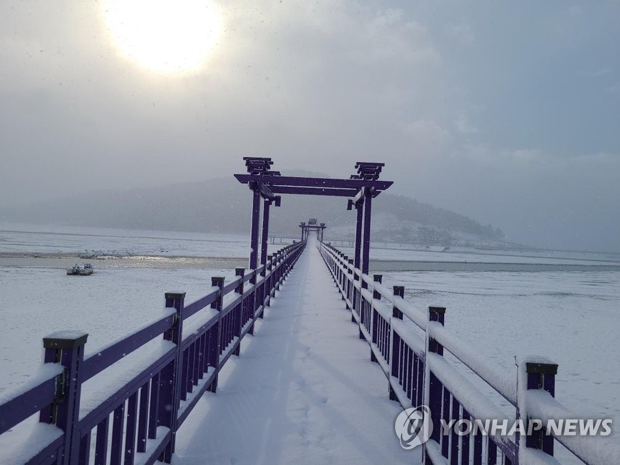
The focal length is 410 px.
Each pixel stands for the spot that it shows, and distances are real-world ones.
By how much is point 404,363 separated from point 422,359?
0.82 meters

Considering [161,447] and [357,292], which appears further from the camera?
[357,292]

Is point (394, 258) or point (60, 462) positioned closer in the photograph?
point (60, 462)

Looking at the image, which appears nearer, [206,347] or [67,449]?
[67,449]

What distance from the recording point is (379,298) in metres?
6.57

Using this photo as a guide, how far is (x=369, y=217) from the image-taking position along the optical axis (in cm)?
1112

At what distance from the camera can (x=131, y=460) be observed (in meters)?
2.57

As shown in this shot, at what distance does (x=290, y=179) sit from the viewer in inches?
437

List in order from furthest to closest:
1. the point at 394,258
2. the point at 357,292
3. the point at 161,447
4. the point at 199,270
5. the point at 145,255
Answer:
1. the point at 394,258
2. the point at 145,255
3. the point at 199,270
4. the point at 357,292
5. the point at 161,447

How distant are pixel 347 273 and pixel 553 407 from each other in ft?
29.0

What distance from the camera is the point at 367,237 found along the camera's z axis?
1083 cm

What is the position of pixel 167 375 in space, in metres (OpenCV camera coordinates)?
(-1.10, 1.11, 3.21)

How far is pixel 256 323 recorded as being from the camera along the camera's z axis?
8909mm

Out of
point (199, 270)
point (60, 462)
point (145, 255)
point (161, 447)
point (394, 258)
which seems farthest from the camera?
point (394, 258)

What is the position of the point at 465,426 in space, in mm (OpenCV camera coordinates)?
(957, 1190, 2542)

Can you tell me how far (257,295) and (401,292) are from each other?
4.21 m

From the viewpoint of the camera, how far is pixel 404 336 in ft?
13.3

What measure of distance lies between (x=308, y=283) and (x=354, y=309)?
27.5ft

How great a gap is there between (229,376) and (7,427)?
4.25 meters

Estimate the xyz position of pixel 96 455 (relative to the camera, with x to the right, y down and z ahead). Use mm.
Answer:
(-1170, 1224, 2257)

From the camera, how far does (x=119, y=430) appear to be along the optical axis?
2.35 metres

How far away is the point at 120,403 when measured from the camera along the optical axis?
93.1 inches

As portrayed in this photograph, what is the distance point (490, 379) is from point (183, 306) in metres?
2.36
